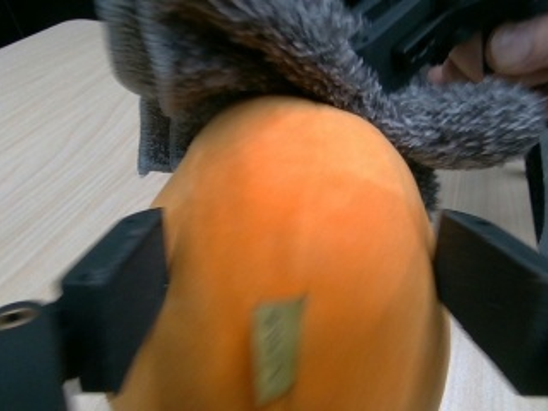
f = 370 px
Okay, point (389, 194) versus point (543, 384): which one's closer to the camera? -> point (543, 384)
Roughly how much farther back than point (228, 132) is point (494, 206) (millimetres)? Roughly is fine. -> 149 mm
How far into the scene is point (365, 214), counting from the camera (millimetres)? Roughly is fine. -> 96 mm
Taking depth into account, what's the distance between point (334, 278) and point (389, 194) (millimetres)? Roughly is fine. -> 36 mm
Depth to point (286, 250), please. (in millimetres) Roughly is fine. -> 90 mm
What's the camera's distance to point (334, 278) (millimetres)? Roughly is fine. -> 77 mm
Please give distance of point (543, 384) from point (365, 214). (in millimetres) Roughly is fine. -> 49 mm
